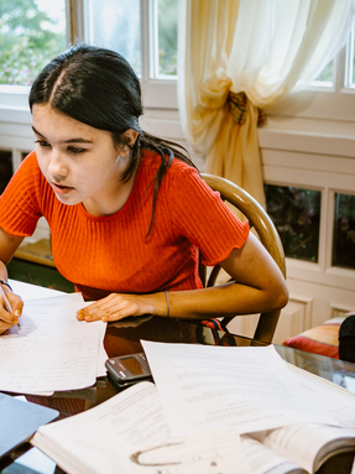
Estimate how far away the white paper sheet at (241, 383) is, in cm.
96.7
